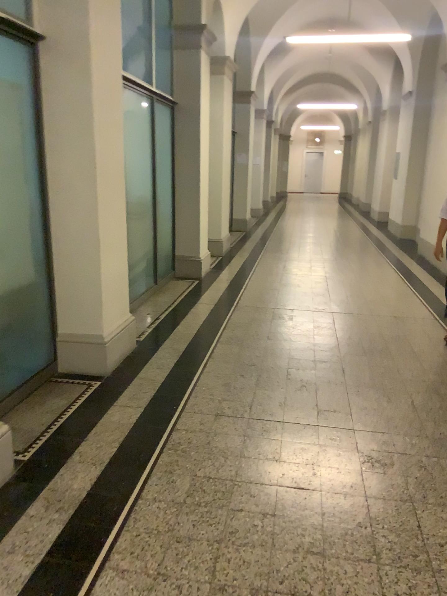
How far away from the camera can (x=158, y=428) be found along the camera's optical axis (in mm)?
2799

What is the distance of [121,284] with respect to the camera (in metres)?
3.74

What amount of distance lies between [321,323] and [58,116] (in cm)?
292

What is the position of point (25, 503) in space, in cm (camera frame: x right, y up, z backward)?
(-85, -91, -213)

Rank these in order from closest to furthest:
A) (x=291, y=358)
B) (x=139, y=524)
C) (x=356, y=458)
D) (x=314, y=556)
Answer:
(x=314, y=556) → (x=139, y=524) → (x=356, y=458) → (x=291, y=358)

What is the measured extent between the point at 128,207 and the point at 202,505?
2298mm

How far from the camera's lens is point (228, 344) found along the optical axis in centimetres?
412

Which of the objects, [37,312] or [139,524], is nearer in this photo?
[139,524]

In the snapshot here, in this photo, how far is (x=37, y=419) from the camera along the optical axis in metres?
2.79

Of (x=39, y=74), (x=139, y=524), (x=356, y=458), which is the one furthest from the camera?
(x=39, y=74)

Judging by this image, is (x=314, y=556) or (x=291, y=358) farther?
(x=291, y=358)

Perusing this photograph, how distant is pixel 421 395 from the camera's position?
129 inches

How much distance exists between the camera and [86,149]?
316 cm

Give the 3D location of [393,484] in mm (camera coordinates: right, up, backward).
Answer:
(810, -914, -2344)

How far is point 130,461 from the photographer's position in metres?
2.47

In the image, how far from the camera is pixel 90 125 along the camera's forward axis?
3.13 meters

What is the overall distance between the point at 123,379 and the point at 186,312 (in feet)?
5.19

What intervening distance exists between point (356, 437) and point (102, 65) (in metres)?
2.80

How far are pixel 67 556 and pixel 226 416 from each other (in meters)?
1.28

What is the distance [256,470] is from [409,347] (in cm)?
229

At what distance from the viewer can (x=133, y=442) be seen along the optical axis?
2.64 meters

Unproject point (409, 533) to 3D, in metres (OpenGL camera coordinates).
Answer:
(0.77, -1.00, -2.04)

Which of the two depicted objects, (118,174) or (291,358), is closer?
(118,174)
